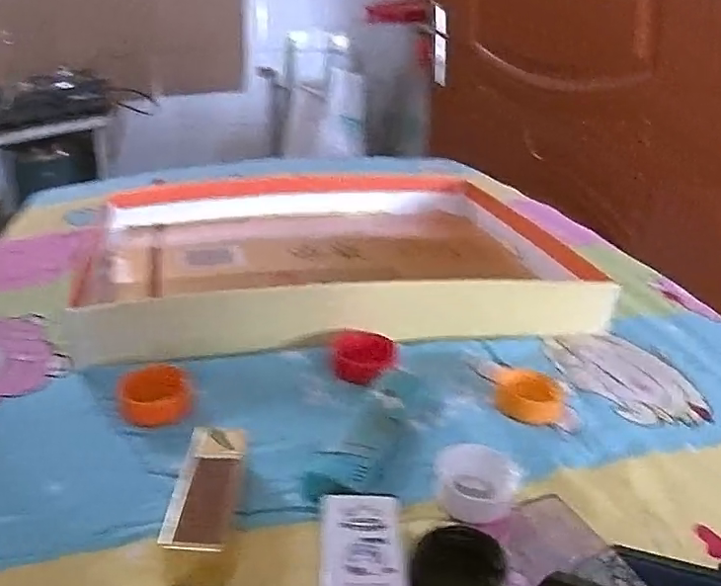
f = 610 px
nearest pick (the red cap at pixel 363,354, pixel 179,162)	red cap at pixel 363,354
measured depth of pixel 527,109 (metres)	1.002
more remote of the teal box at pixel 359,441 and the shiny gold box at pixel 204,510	teal box
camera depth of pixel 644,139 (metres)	0.765
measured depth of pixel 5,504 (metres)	0.180
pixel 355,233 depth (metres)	0.455
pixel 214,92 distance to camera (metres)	2.193
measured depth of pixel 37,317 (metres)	0.323
